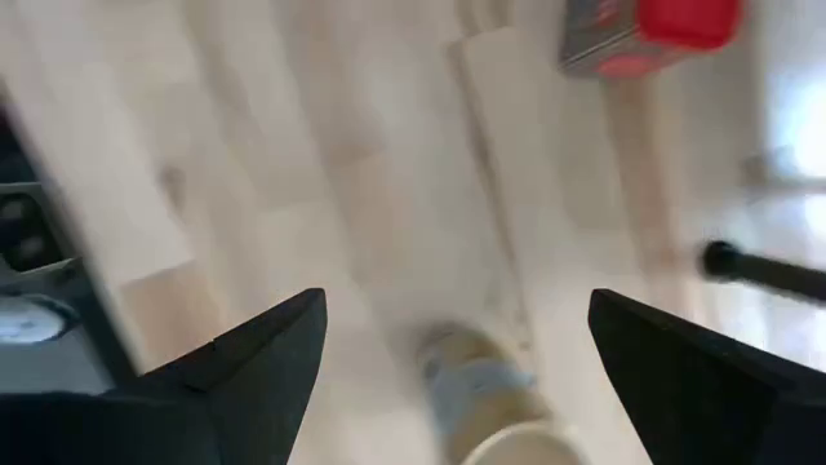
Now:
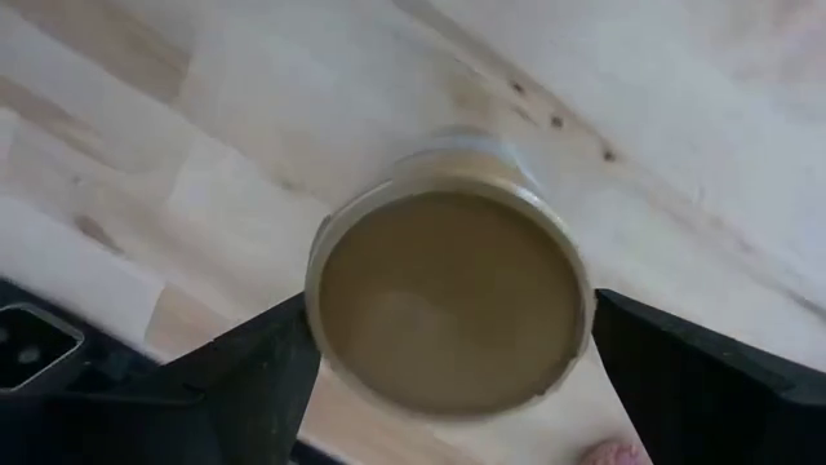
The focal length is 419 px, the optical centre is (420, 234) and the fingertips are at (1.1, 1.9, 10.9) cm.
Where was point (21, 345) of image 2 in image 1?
[29, 232]
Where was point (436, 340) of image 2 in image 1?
out of view
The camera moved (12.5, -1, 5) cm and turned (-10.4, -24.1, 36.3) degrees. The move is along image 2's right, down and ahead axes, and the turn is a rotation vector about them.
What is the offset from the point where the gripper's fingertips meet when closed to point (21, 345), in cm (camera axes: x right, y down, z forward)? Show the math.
Match in image 1: (29, 232)
Lens distortion: small
Without the rotation = (29, 232) rotated by (10.4, 24.1, -36.3) degrees = (306, 300)
Parallax in x = 306 - 21 = 285 px
Pixels from centre = 306 - 420 = -114 px
Depth = (focal length * move right - pixels from centre * move ahead) / parallax = (419 * 12.5 - (-114) * 5) / 285 = (5237.5 - (-570)) / 285 = 5807.5 / 285 = 20.4 cm
Right of the camera ~ -19.7 cm
Down from the camera ~ 5.5 cm
Offset = (right, down, depth) - fingertips = (-19.7, 5.5, 20.4) - (1.1, 1.9, 10.9) = (-20.8, 3.6, 9.5) cm
If I closed now, would that point be between the fingertips? no
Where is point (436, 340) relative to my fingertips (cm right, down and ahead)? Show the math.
Match in image 1: out of view, so can't triangulate
Depth by eye ~ 9.8 cm
Right of the camera = (x - centre x) * depth / focal length = (436 - 420) * 9.8 / 419 = 0.4 cm
Down from the camera = (y - centre y) * depth / focal length = (340 - 234) * 9.8 / 419 = 2.5 cm
Offset = (right, down, depth) - fingertips = (0.4, 2.5, 9.8) - (1.1, 1.9, 10.9) = (-0.7, 0.6, -1.1) cm
If I closed now, would that point be between the fingertips? yes
